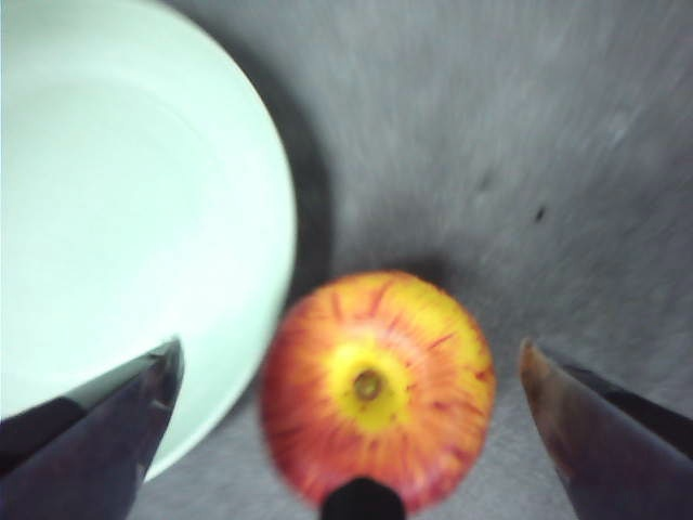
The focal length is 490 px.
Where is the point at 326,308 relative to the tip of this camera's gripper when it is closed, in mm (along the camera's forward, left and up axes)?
(3, 8, 12)

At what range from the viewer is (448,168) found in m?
0.201

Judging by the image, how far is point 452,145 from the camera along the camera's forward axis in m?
0.202

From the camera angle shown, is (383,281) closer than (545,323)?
Yes

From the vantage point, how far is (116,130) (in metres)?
0.209

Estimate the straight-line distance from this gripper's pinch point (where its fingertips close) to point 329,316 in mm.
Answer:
12

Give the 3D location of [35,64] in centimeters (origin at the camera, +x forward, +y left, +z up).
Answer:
(20.9, 13.7, 8.3)

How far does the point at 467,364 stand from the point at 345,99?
0.422ft

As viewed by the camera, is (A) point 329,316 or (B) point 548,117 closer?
(A) point 329,316

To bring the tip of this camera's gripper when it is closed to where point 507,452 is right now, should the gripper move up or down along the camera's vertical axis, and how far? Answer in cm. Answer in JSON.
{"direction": "down", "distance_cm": 4.8}

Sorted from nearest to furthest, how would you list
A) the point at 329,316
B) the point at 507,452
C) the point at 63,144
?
the point at 329,316 → the point at 507,452 → the point at 63,144

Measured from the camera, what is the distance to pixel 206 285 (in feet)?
0.651

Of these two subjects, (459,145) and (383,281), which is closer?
(383,281)

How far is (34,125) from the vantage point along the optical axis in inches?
8.30

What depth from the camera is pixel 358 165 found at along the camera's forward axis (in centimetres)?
20.4

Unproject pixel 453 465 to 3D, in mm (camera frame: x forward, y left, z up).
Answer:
(124, -25, -52)

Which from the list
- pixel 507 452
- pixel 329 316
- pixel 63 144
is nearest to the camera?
pixel 329 316

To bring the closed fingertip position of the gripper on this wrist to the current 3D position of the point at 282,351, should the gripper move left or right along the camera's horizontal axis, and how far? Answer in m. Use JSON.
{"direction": "left", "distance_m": 0.020}

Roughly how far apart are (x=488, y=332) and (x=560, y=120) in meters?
0.092

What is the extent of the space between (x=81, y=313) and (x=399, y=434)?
5.77 inches

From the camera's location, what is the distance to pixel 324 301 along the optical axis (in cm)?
13.8

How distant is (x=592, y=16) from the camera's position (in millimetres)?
207

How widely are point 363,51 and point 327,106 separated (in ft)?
0.094

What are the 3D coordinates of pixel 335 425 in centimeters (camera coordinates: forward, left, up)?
(12.6, 0.5, -4.3)

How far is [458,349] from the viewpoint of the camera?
129mm

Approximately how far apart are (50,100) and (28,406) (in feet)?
0.424

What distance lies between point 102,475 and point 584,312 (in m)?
0.170
